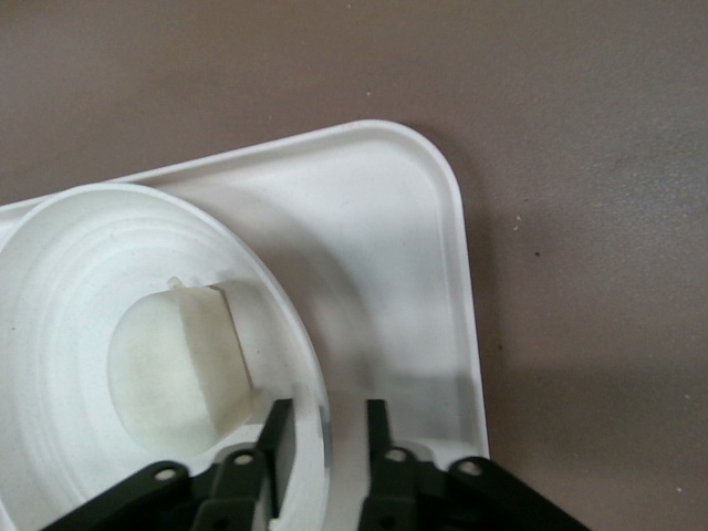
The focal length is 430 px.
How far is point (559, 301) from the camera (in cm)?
14.7
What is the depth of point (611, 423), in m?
0.14
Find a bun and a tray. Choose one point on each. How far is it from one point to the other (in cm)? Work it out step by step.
Bun: at (178, 365), depth ≈ 15.6 cm
Tray: at (375, 220), depth ≈ 16.1 cm
Gap across the image ≈ 9.0 cm
Depth gap = 16.1 − 15.6 = 0.5 cm
Distance = √(gap across the image² + depth gap²) = √(9.0² + 0.5²) = 9.0 cm
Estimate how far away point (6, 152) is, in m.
0.23
